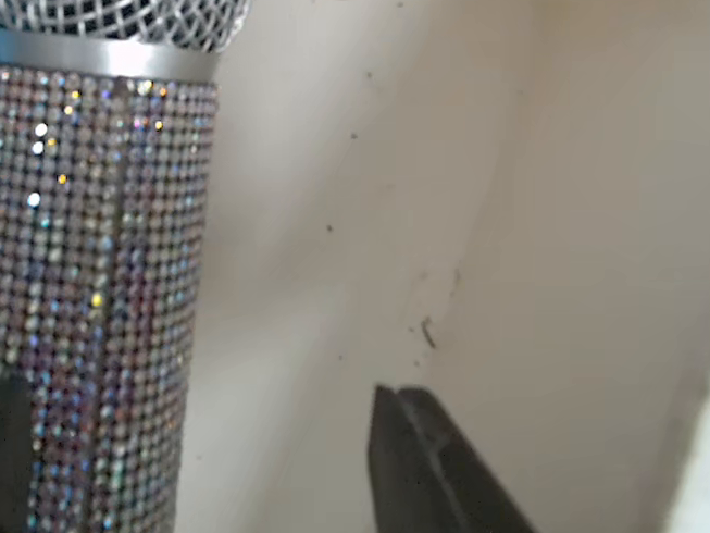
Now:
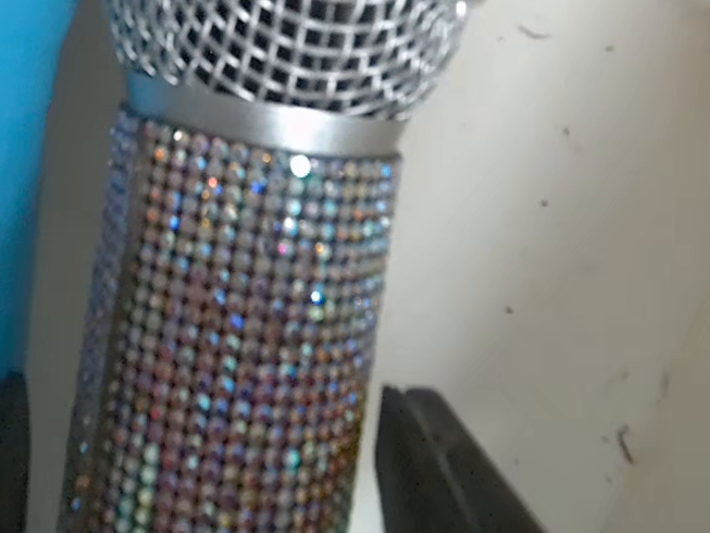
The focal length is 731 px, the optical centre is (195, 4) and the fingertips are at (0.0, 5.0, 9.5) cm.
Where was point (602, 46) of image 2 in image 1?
[395, 2]
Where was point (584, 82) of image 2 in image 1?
[381, 32]
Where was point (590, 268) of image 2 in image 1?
[403, 188]
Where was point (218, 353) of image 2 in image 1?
[67, 249]
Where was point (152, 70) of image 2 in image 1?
[6, 19]
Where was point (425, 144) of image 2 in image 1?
[252, 88]
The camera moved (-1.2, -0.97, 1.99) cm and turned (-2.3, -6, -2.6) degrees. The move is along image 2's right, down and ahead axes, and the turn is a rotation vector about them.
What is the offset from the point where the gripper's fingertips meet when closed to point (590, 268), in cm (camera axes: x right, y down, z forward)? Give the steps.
Match in image 1: (403, 188)
Lens distortion: small
Corrected for the turn = (403, 188) rotated by (2.3, 6, 2.6) degrees = (478, 174)
Parallax in x = 478 − 590 = -112 px
Pixels from centre = 478 − 195 = 283 px
Depth = (focal length × move right − pixels from centre × move ahead) / parallax = (731 × (-1.2) − 283 × 1.99) / (-112) = (-877.2 − 563.17) / (-112) = -1440.37 / (-112) = 12.9 cm
Right of the camera ≈ 7.0 cm
Down from the camera ≈ 4.3 cm
Offset = (right, down, depth) − fingertips = (7.0, 4.3, 12.9) − (0.0, 5.0, 9.5) = (7.0, -0.7, 3.4) cm
Between the fingers? no
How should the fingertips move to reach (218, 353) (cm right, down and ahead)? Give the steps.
Match in image 1: (67, 249)
Lens distortion: small
Corrected for the turn = (67, 249) rotated by (2.3, 6, 2.6) degrees = (136, 210)
Parallax in y = 210 − 353 = -143 px
Pixels from centre = 210 − 4 = 206 px
Depth = (focal length × move down − pixels from centre × move ahead) / parallax = (731 × (-0.97) − 206 × 1.99) / (-143) = (-709.07 − 409.94) / (-143) = -1119.01 / (-143) = 7.8 cm
Right of the camera ≈ 0.2 cm
Down from the camera ≈ 3.5 cm
Offset = (right, down, depth) − fingertips = (0.2, 3.5, 7.8) − (0.0, 5.0, 9.5) = (0.2, -1.5, -1.7) cm
Between the fingers? no
